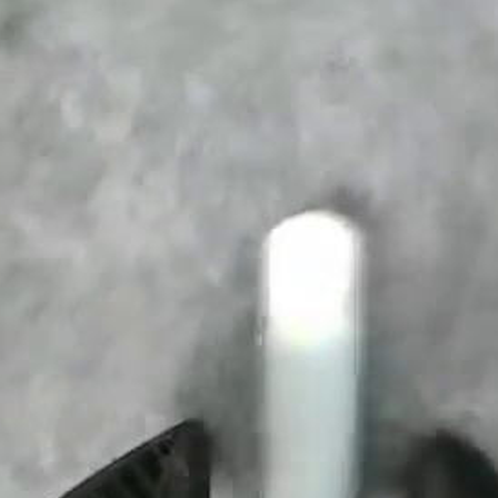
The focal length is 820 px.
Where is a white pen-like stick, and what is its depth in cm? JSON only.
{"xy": [313, 318], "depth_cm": 10.9}
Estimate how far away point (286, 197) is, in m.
0.11
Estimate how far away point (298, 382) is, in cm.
11.2
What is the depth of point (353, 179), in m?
0.11
